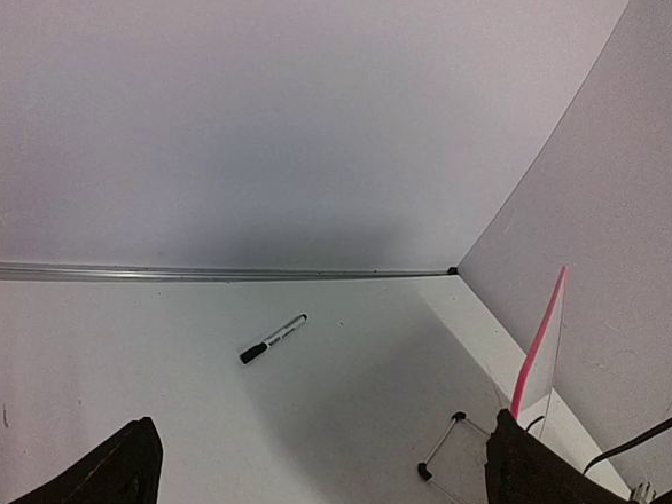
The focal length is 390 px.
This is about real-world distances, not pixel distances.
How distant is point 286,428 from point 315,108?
40.9 cm

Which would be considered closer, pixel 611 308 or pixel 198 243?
pixel 198 243

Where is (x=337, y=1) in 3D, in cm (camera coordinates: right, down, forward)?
(0.4, -30.1, 40.5)

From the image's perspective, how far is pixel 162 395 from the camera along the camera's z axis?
0.379 metres

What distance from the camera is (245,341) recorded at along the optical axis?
0.502 meters

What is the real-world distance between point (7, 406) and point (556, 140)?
1.108 meters

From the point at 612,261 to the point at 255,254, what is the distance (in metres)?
0.750

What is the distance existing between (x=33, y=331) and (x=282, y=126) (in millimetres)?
404

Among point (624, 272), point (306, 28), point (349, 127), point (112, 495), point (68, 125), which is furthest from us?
point (624, 272)

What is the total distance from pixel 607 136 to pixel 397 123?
0.546 m

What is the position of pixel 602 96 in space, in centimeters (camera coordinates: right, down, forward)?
(62.8, -36.0, 72.0)

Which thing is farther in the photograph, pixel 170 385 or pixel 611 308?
pixel 611 308

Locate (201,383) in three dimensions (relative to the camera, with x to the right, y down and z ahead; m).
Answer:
(-0.155, 0.153, 0.418)

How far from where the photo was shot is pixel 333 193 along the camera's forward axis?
62.6 cm

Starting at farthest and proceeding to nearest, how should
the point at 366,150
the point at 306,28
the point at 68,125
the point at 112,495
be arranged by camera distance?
the point at 366,150 → the point at 306,28 → the point at 68,125 → the point at 112,495

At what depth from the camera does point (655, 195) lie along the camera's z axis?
2.092 ft

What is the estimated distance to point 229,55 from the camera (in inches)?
15.53

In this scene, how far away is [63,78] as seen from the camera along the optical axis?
31.3 cm

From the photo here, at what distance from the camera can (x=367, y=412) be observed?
497 millimetres

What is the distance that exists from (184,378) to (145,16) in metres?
0.400

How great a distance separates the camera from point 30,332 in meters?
0.342

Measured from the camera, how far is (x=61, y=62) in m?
0.300

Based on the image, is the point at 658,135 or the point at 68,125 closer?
the point at 68,125
